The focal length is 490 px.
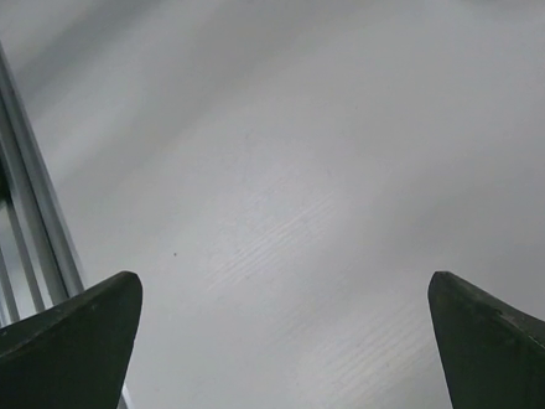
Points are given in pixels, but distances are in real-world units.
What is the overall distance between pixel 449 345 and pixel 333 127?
284mm

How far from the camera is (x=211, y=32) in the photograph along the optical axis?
19.27 inches

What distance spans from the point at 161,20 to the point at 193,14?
41 millimetres

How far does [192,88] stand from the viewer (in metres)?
0.474

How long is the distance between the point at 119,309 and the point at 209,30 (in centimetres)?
41.2

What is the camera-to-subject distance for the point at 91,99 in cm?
53.0

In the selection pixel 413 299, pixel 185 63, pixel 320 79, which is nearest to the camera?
pixel 413 299

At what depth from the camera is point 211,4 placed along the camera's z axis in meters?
0.503

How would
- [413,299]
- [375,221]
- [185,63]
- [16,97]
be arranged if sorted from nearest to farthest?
[413,299] < [375,221] < [185,63] < [16,97]

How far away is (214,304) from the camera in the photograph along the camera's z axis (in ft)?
1.264

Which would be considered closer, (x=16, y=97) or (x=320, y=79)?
(x=320, y=79)

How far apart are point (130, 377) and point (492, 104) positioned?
0.352 metres

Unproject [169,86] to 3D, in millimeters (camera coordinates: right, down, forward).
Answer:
(-102, -117, 488)

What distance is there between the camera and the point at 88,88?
538mm

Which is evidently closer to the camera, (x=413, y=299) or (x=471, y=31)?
(x=413, y=299)

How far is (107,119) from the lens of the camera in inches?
20.05

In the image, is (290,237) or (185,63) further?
(185,63)

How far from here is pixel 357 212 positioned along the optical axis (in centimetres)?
36.2

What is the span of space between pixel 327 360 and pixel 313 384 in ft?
0.064

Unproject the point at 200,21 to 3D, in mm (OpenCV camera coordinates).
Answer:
(-73, -185, 501)

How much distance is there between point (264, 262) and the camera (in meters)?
0.379

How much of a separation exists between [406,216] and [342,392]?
0.130 m

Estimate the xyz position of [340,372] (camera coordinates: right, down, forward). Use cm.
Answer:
(4.6, 11.5, 32.8)
